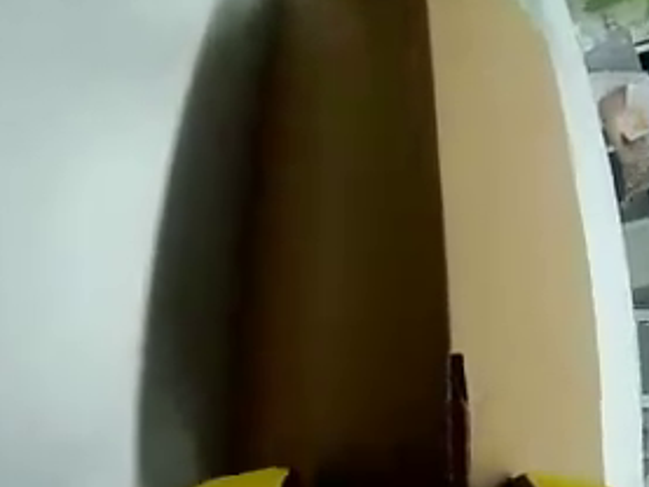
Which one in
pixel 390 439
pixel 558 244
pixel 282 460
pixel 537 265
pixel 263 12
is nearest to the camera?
pixel 390 439

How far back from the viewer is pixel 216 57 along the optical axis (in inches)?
8.45

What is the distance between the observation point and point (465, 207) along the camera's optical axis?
0.436ft

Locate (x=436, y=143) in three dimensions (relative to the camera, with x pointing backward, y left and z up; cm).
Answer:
(-13.2, -3.1, 2.8)

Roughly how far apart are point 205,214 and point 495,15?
16.2 cm

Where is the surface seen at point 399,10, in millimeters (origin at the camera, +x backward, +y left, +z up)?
(-162, -25, 84)

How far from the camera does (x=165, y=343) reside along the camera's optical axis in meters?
0.166

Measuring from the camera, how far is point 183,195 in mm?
186

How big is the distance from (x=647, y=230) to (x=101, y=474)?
3.244m

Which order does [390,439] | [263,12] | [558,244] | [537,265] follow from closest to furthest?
[390,439]
[537,265]
[558,244]
[263,12]

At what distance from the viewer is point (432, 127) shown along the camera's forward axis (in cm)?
13.5

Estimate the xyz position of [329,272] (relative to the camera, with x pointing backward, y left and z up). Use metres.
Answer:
(-0.144, -0.001, -0.009)

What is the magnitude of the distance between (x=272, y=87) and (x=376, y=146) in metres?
0.080

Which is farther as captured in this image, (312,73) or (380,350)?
(312,73)

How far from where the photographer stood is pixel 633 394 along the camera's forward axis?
30.11 inches

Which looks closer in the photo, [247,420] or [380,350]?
[380,350]

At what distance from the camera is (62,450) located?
0.128 meters

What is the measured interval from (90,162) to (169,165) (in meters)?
0.034

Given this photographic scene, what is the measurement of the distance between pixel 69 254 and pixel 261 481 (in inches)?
3.78

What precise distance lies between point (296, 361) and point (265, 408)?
0.021 m

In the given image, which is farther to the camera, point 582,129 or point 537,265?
point 582,129

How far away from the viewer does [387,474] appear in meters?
0.111

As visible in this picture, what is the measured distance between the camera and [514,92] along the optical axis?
0.636ft
